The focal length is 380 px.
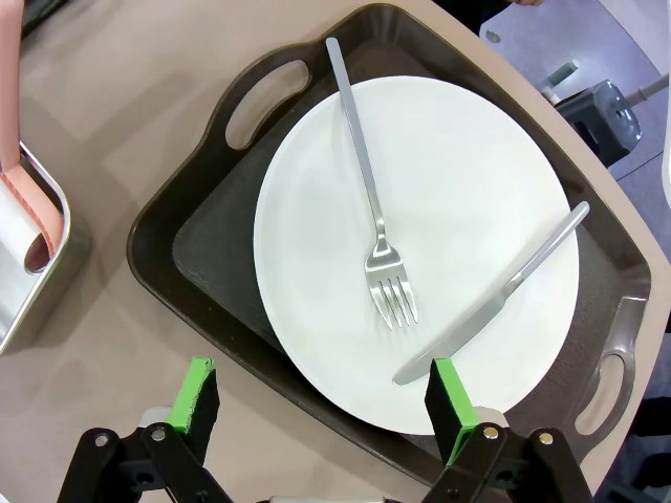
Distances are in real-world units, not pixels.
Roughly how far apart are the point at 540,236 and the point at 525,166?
0.058 metres

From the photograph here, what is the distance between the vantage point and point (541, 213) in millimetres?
278

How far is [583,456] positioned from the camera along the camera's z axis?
0.276 meters

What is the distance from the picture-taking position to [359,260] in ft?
0.800

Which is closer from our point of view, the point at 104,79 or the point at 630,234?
the point at 104,79

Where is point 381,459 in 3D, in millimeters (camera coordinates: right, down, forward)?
(30, 139, 237)

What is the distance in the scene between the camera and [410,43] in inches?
11.11

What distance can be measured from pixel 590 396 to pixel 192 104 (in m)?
0.417

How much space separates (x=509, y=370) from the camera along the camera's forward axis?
0.254 metres

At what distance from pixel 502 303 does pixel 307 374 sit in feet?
0.484

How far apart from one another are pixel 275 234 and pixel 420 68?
18.6 centimetres

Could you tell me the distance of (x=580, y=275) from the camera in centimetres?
29.4

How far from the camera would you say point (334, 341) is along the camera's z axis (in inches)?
9.13

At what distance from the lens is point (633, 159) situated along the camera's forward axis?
146.1cm

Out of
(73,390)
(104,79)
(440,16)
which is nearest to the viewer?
(73,390)

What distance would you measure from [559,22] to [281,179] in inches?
80.55

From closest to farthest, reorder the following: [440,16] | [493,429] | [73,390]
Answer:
[493,429]
[73,390]
[440,16]

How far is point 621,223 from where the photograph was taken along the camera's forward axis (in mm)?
312

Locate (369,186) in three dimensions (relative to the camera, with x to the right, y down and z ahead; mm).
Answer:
(21, -47, 247)

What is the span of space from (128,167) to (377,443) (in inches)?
10.01

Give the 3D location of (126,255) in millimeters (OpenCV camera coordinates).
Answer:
(-134, -2, 217)

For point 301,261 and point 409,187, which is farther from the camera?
point 409,187
